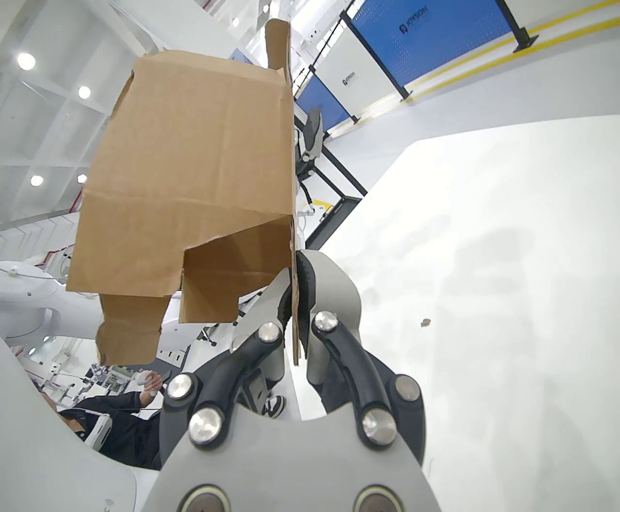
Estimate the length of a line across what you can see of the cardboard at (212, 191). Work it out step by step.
Actual size: about 8.0 cm
Endpoints: (83, 194), (294, 190)
Size in pixels = sqrt((294 - 83)^2 + (194 - 190)^2) = 211 px
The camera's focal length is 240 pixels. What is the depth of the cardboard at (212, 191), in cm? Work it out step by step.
Depth = focal length * actual size / size in pixels = 240 * 8.0 / 211 = 9.1 cm
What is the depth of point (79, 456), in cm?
31.1
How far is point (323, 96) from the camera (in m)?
3.818
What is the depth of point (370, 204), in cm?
60.3
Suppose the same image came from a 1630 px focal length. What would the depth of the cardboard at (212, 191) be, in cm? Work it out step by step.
Depth = focal length * actual size / size in pixels = 1630 * 8.0 / 211 = 61.8 cm
